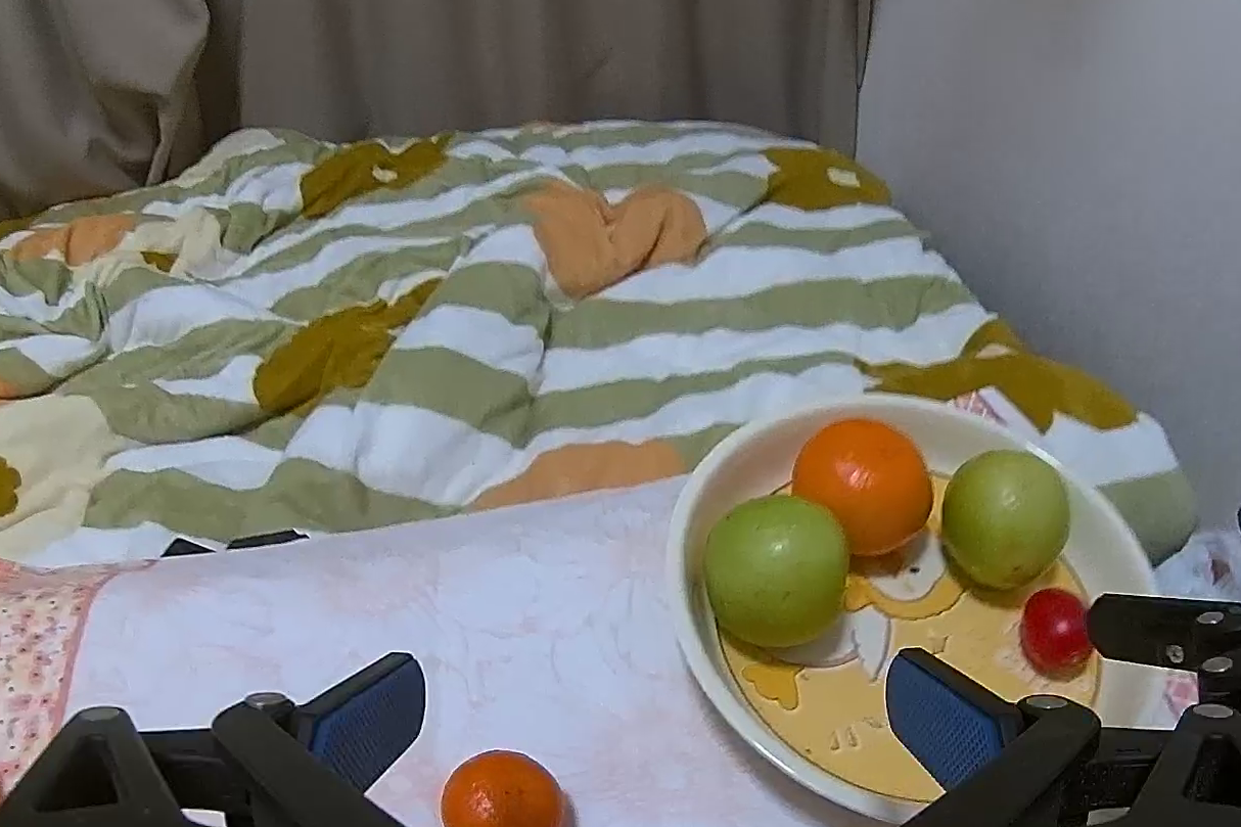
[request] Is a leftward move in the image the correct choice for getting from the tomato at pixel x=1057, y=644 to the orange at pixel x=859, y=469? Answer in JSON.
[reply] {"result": "yes"}
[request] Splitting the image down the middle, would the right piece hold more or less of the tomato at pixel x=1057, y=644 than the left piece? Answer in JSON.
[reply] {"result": "more"}
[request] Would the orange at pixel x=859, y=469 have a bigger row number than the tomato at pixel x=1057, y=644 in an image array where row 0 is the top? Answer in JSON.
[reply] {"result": "no"}
